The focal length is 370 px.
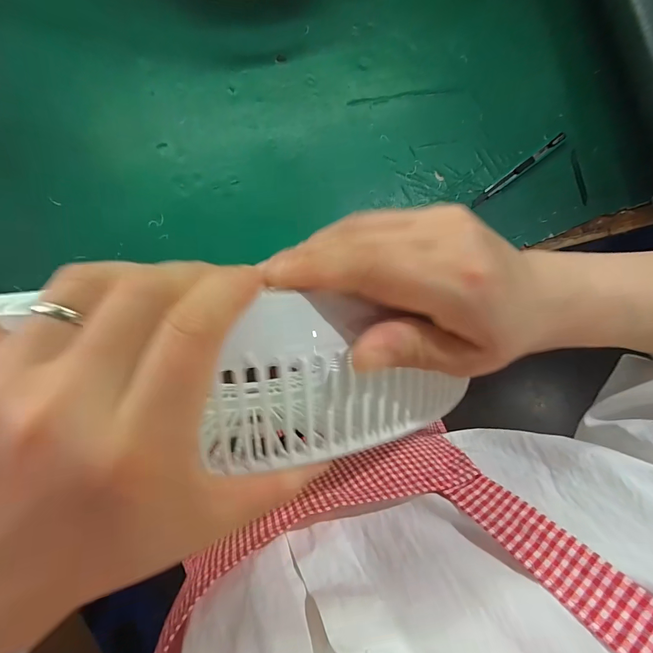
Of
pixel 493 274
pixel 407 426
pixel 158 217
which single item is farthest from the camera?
pixel 158 217

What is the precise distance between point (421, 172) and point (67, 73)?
466 mm

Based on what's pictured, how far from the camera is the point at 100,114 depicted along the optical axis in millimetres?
468

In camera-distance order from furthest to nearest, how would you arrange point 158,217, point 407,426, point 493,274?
point 158,217 → point 407,426 → point 493,274

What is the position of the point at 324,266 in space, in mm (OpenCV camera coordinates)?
(-1, -22, 136)

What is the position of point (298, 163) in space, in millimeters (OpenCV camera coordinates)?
(-38, -215, 491)

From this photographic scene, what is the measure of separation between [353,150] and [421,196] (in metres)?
0.110

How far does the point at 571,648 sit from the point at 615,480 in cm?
8.4

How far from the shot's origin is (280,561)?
194 mm

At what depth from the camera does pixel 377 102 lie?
19.83 inches

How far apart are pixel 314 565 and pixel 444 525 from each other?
0.231 ft

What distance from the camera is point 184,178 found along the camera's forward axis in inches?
18.75

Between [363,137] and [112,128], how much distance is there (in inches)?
12.64

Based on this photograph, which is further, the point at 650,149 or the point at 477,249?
the point at 650,149

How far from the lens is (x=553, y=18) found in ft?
1.721

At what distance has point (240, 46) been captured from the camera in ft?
1.647

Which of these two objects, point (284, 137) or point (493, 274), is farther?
point (284, 137)

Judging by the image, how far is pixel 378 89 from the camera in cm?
50.4

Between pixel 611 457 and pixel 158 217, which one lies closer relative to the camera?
pixel 611 457

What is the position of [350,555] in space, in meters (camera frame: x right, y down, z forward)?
(0.012, 0.119, 0.193)

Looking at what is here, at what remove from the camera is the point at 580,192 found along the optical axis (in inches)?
20.80

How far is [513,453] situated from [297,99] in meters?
0.493

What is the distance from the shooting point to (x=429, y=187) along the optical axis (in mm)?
506
